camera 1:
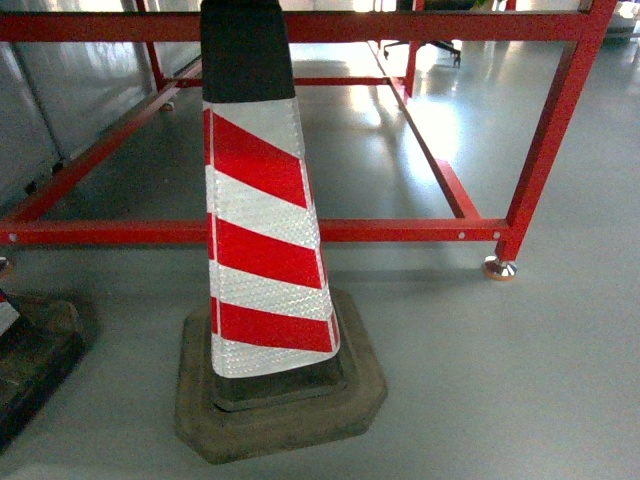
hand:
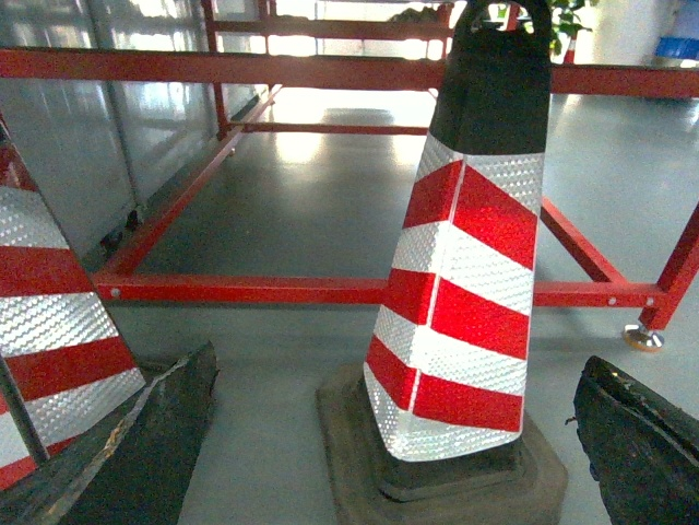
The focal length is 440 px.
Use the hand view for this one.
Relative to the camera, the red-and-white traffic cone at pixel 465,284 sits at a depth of 508mm.
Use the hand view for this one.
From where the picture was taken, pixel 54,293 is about 521mm away.
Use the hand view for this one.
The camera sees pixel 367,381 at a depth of 729mm.
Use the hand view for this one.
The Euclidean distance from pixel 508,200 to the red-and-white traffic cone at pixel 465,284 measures 105mm.
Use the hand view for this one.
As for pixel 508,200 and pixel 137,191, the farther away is pixel 137,191.
